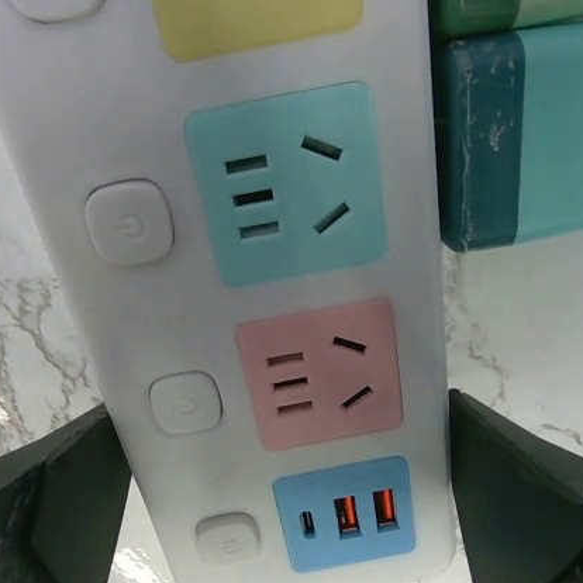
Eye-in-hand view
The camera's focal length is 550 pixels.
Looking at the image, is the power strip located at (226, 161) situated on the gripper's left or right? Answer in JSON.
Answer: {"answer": "left"}
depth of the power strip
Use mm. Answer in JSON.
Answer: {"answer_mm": 98}
